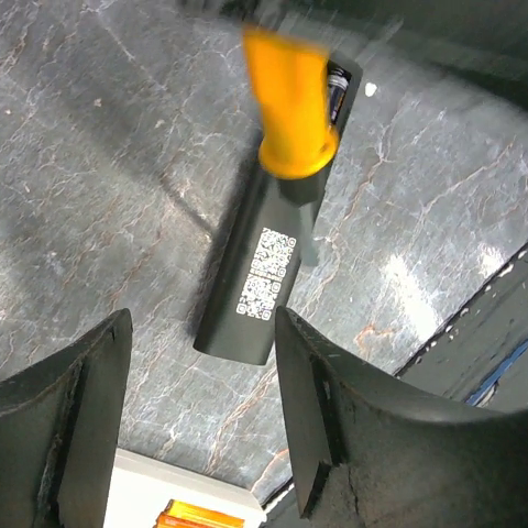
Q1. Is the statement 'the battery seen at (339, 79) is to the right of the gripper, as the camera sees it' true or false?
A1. true

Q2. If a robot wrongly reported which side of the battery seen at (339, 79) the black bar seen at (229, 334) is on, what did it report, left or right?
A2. right

